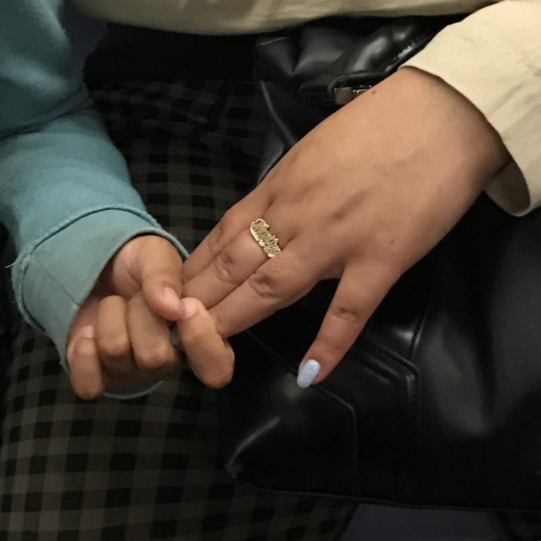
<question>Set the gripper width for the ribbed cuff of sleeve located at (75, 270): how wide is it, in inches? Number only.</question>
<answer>4</answer>
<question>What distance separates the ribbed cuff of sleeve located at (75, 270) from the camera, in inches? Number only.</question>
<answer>19</answer>
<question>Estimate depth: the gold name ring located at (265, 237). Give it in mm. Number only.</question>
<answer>467</answer>
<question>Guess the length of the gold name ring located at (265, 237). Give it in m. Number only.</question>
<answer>0.02</answer>
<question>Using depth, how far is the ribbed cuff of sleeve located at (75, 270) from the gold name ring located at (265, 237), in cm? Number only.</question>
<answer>10</answer>
